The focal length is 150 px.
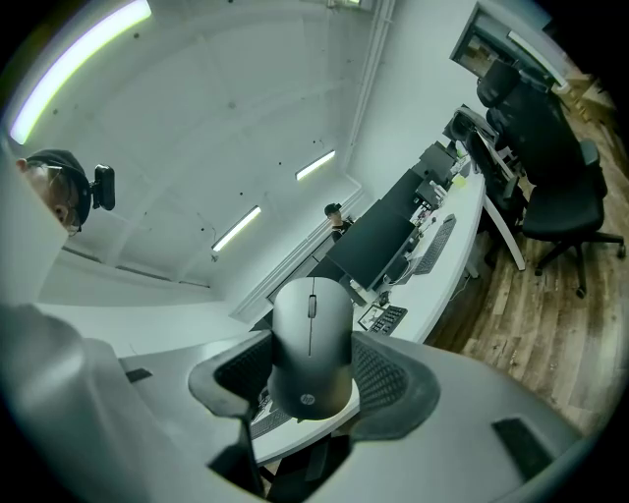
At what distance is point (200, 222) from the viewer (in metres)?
2.435

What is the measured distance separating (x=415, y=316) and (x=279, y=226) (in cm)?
372.9

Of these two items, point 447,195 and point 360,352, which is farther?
point 447,195

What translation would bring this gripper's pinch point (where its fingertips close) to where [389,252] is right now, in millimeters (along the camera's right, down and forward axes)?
(449, -65, 702)

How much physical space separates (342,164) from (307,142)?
1.524m

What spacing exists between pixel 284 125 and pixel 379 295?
3226mm

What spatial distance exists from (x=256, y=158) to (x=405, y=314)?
3.207 metres

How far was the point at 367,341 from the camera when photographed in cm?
8.6

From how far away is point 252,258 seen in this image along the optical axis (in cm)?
363.6

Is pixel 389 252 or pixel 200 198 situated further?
pixel 200 198

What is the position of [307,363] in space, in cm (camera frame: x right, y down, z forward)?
(-0.5, 7.8, 9.2)

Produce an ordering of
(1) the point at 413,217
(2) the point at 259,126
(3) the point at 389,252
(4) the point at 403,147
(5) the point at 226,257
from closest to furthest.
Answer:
(3) the point at 389,252, (1) the point at 413,217, (2) the point at 259,126, (4) the point at 403,147, (5) the point at 226,257

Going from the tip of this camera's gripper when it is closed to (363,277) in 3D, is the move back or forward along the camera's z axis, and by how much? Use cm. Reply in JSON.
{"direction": "forward", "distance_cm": 67.7}

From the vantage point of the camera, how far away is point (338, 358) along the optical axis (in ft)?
0.311

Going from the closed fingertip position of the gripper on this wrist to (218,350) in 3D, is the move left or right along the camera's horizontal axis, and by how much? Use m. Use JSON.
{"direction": "left", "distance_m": 0.043}

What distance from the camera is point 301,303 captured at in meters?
0.106

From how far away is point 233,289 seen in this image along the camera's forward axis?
3.467m

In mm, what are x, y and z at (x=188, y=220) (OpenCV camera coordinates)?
(-2302, -633, 2202)

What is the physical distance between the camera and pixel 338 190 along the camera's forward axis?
13.529ft

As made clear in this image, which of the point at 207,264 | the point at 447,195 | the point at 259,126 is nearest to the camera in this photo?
the point at 447,195

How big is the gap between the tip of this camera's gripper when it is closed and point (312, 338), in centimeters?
1.3

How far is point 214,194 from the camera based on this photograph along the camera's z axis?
2320 millimetres

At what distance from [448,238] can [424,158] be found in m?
1.100

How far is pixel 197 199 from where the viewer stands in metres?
2.117

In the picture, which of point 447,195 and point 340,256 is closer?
point 340,256

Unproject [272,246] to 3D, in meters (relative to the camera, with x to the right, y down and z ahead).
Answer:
(-1.053, -0.227, 3.705)

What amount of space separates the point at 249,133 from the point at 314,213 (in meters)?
2.436
